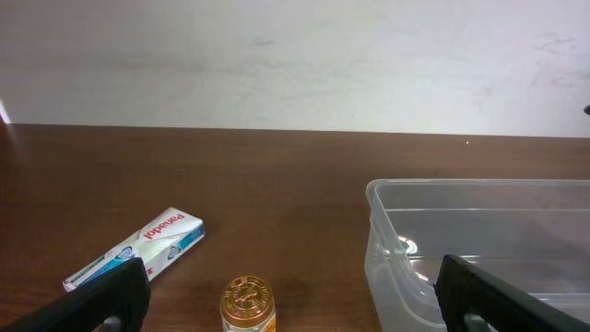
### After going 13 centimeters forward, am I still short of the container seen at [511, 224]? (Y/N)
Y

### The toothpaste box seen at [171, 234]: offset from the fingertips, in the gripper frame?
left by 13.1 centimeters; down by 12.8 centimeters; forward by 17.7 centimeters

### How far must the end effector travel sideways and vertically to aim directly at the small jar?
left by 3.3 centimeters; down by 11.7 centimeters

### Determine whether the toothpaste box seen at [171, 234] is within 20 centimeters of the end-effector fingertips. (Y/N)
N

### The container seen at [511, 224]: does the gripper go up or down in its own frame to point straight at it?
down

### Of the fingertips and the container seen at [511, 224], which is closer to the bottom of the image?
the fingertips

